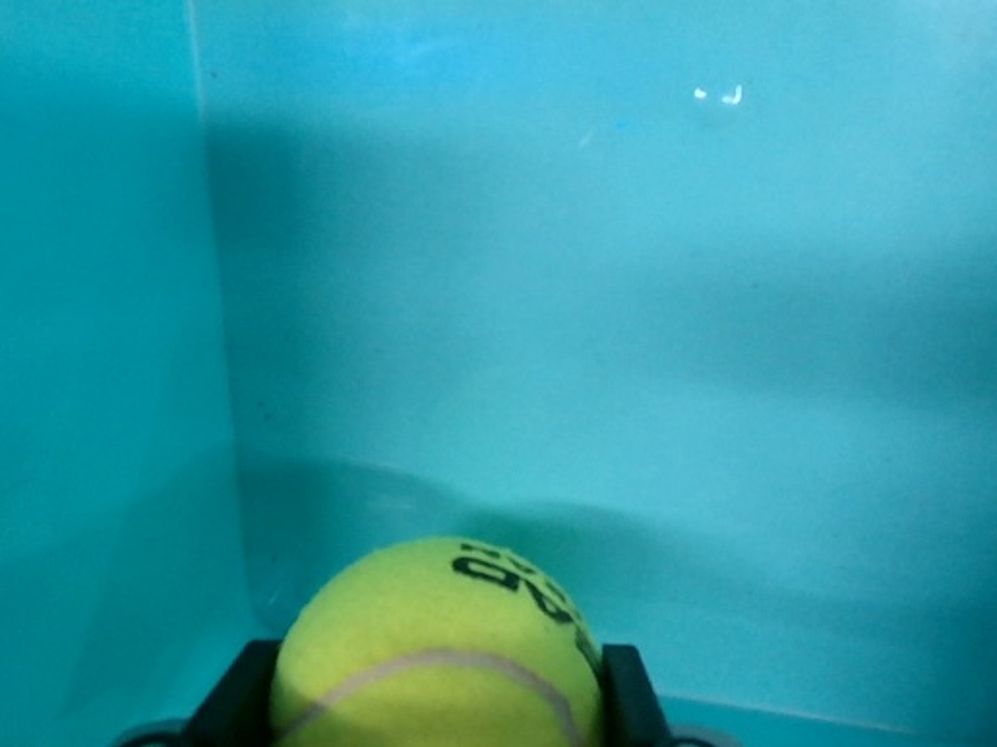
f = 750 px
For the tool tip to get to the blue bin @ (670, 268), move it 48mm right, 89mm up and 7mm forward.
From the end effector fingertips to the yellow-green tennis ball it is 44mm.
